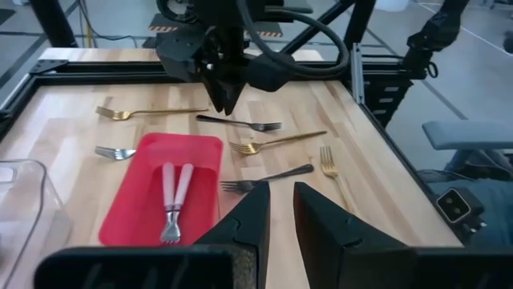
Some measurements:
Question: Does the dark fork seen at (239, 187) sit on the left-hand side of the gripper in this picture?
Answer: Yes

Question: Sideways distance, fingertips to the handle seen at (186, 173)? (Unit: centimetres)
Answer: Left by 13.0 cm

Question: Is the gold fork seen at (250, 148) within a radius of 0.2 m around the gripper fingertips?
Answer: No

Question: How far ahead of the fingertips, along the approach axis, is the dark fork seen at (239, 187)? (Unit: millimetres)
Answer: 283 mm

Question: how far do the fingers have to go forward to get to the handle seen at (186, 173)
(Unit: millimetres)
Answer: 289 mm

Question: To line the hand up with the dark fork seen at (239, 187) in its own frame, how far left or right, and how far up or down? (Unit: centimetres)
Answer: Left by 4.3 cm, then down by 15.4 cm

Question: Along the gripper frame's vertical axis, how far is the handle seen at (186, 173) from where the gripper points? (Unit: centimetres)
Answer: Down by 13.2 cm

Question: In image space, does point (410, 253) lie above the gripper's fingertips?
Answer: No

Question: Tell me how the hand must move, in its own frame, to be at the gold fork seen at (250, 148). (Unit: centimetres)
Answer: Left by 2.7 cm, then down by 11.7 cm, then forward by 36.7 cm

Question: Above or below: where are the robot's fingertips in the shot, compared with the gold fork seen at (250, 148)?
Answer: Below

